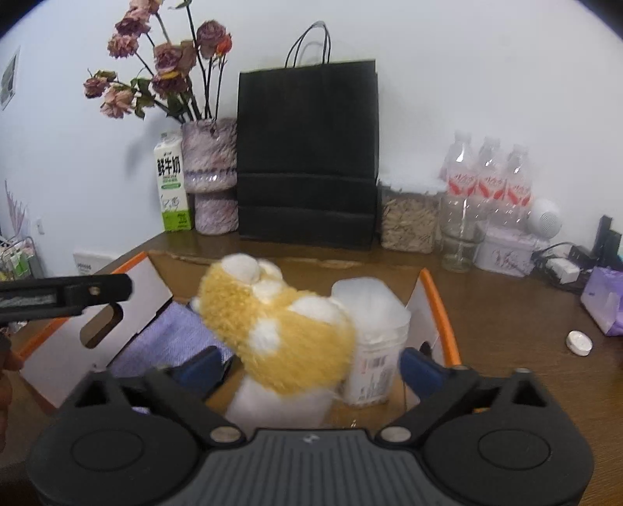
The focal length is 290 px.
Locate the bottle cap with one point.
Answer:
(579,343)

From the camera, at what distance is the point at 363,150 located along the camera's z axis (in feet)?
1.410

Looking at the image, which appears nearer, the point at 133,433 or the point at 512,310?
the point at 133,433

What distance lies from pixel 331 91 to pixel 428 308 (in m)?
0.379

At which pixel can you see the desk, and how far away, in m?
(506, 311), 0.329 m

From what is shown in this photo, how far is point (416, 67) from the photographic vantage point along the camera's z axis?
0.422 m

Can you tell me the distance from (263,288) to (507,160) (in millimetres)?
565

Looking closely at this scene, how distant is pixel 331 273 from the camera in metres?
0.294

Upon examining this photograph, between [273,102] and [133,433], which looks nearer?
[133,433]

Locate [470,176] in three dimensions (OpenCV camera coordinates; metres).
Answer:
(0.291, -0.191, 0.451)

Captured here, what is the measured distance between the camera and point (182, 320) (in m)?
0.260

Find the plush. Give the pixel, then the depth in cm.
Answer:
[278, 331], 11.8 cm

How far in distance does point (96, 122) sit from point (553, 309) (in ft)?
4.203

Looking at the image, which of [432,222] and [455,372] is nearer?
[455,372]

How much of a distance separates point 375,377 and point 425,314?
7.7 centimetres

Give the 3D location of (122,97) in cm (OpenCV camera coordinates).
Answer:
(-36.6, -35.3, 38.4)

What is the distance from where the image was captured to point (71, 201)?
856 mm

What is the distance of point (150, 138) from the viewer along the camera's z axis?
64.6 cm

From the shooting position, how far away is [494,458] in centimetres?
4.2

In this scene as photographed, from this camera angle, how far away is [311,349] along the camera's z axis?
0.115 meters

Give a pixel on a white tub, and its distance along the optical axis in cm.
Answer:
[373, 331], 18.9 cm
